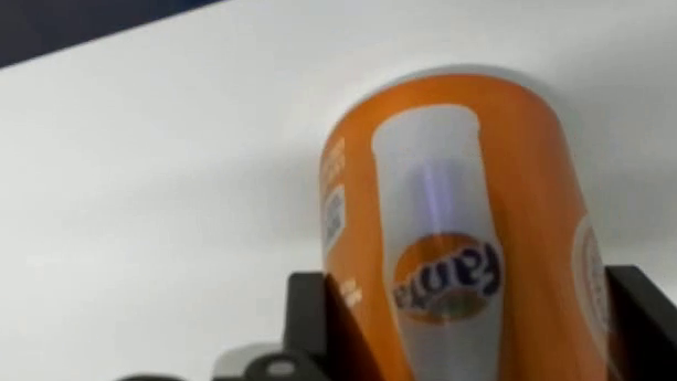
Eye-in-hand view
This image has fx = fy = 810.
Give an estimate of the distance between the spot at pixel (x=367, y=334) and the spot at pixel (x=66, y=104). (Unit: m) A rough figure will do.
0.08 meters or so.
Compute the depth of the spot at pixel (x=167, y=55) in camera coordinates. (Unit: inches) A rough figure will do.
Roughly 6 inches.
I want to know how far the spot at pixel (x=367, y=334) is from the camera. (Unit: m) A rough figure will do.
It's roughly 0.14 meters from the lens.
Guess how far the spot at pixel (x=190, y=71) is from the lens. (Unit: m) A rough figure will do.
Around 0.16 meters.
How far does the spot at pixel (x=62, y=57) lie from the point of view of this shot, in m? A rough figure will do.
Roughly 0.16 meters.
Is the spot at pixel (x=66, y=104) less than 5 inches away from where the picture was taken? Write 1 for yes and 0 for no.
0
